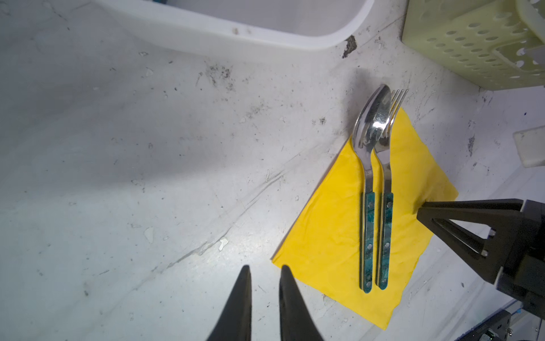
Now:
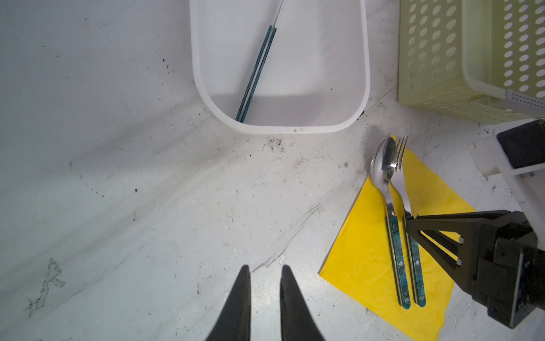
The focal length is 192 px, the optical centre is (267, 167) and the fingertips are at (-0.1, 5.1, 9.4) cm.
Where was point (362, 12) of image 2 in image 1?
out of view
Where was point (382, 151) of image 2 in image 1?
[371, 106]
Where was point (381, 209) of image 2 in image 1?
[358, 183]
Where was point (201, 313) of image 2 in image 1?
[93, 320]
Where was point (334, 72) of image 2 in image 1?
out of view
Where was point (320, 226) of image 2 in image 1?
[278, 201]
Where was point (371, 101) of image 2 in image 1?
[368, 33]
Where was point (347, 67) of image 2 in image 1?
out of view
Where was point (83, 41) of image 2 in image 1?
out of view
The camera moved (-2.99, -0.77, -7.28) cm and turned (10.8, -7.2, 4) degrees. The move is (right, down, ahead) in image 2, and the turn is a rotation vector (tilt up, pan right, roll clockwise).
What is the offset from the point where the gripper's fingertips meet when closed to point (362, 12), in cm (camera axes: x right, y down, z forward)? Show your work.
Same point in image 1: out of view, so can't triangulate
Depth by eye ≈ 18.6 cm
Right of the camera ≈ 9.2 cm
Down from the camera ≈ -14.1 cm
Offset = (right, down, depth) − fingertips = (9.2, -14.1, 18.6) − (-0.1, 5.1, 9.4) = (9.3, -19.2, 9.2) cm
Would closing now pinch that exact spot? no
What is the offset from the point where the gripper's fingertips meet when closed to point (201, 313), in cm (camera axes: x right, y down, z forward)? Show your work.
Same point in image 1: (93, 320)
Lens distortion: small
Corrected for the turn = (93, 320) rotated by (-10.8, 7.2, -4) degrees = (118, 381)
Shift in x = 118 − 201 = -83 px
Pixels from centre = 118 − 267 = -149 px
Depth = (focal length × move right − pixels from centre × move ahead) ÷ shift = (192 × (-2.99) − (-149) × (-7.28)) ÷ (-83) = (-574.08 − 1084.72) ÷ (-83) = -1658.8 ÷ (-83) = 20.0 cm
Right of the camera ≈ -6.9 cm
Down from the camera ≈ 14.2 cm
Offset = (right, down, depth) − fingertips = (-6.9, 14.2, 20.0) − (-0.1, 5.1, 9.4) = (-6.8, 9.1, 10.6) cm
Would closing now pinch that exact spot? no
